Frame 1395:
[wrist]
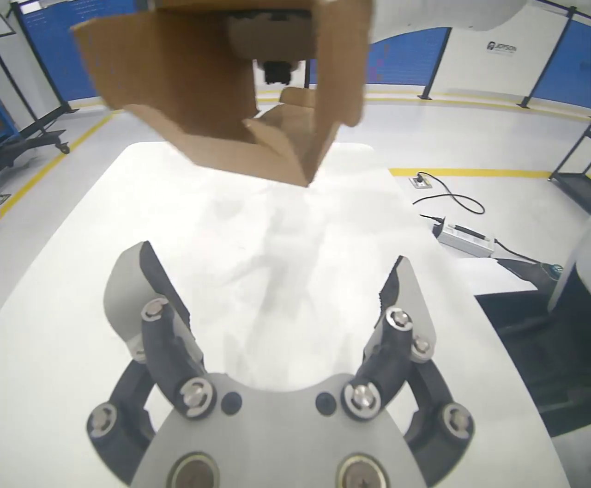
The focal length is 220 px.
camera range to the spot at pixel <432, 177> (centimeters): 150.4
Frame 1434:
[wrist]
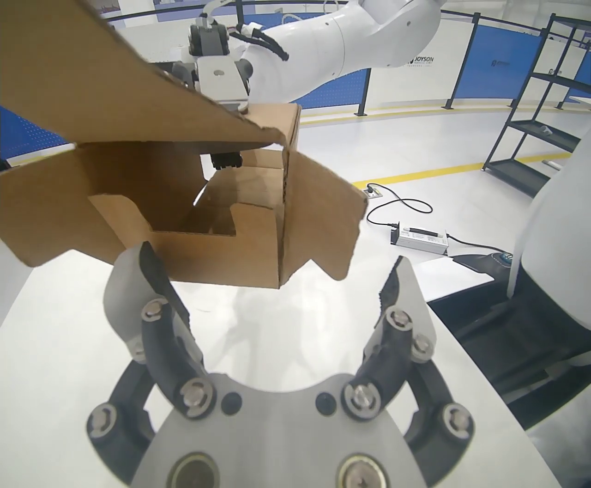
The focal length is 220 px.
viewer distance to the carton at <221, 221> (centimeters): 16.7
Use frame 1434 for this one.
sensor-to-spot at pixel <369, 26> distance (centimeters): 26.6
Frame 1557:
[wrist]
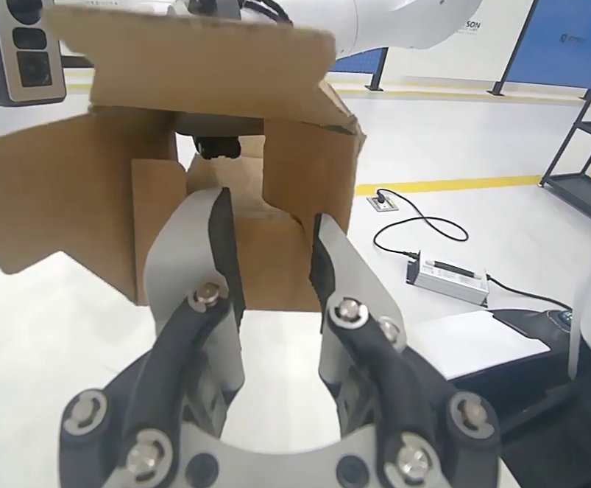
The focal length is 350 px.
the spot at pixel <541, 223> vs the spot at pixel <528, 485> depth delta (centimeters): 122.3
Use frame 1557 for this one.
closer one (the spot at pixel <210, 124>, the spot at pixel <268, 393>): spot at pixel <210, 124>
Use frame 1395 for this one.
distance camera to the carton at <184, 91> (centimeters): 12.3
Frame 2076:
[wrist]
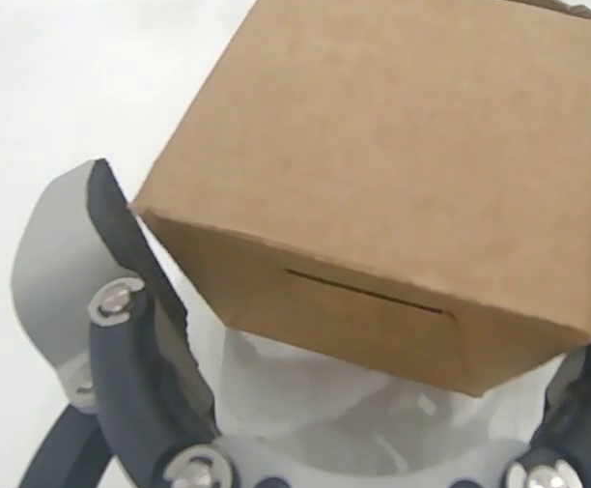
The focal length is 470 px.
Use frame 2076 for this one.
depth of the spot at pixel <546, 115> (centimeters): 8.2
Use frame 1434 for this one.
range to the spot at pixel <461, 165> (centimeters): 185.6
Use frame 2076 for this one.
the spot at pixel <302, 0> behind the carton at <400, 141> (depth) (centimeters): 2.2
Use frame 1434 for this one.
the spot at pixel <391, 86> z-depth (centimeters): 288.8
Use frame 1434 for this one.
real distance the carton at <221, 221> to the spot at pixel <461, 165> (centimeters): 244.0
